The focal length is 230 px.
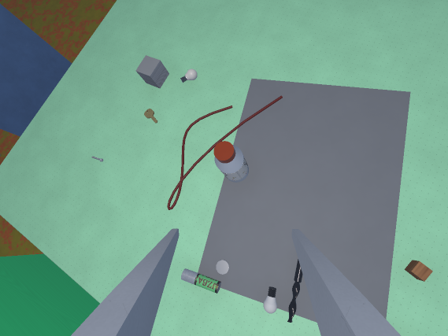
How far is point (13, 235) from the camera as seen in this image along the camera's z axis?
4.144ft

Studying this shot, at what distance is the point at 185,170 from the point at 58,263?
0.315 meters

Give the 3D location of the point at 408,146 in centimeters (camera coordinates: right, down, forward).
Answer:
(30.1, -3.4, 36.0)

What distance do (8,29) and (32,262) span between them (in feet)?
2.751

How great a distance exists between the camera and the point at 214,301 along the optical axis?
362mm

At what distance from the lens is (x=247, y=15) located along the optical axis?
20.53 inches

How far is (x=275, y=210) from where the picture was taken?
14.95 inches

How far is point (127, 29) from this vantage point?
60.5 cm

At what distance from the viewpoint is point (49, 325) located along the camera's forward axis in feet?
1.743

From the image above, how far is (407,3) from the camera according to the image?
0.436 m

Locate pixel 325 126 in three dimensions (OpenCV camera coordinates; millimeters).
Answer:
(182, -74, 402)

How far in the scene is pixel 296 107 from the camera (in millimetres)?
426

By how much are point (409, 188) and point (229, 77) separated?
0.381 m

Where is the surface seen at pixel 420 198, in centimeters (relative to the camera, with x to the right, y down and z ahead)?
(29.9, 4.7, 33.5)

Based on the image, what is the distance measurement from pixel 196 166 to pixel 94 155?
0.244 metres

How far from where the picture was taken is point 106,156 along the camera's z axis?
50.1 cm

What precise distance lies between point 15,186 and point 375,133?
76.7 centimetres

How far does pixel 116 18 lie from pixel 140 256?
621 millimetres
